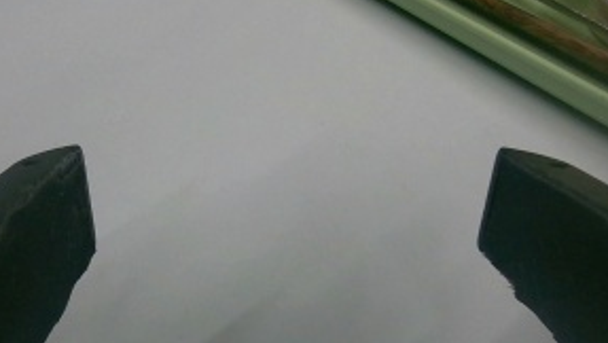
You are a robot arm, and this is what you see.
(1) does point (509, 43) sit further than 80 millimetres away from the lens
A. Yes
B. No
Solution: A
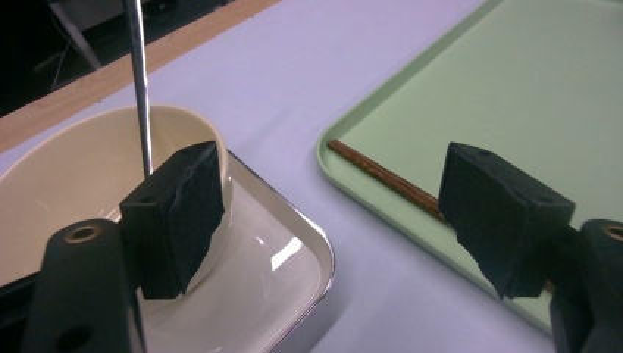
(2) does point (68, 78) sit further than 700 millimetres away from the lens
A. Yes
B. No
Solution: A
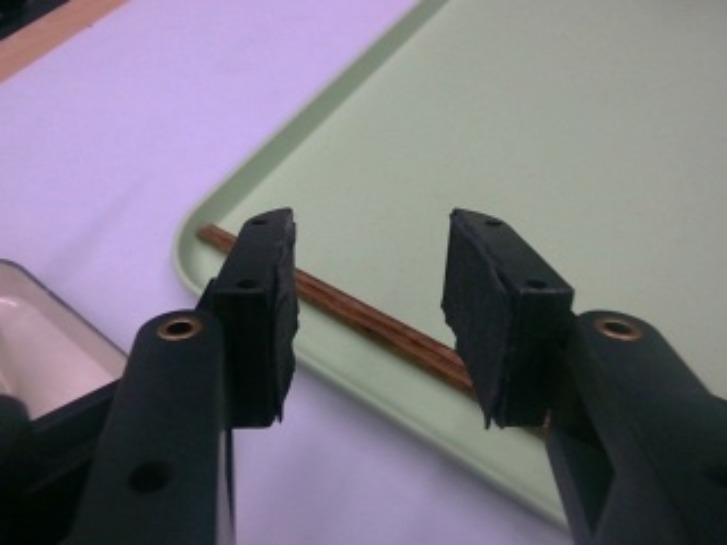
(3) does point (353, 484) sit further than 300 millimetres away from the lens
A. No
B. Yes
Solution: A
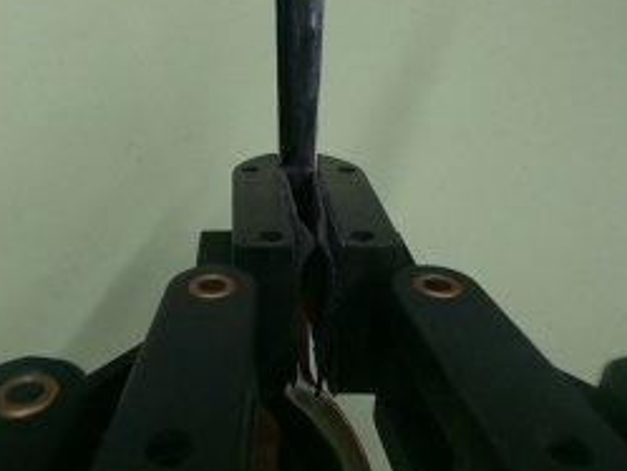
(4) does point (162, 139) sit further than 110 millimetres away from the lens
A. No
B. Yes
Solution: B
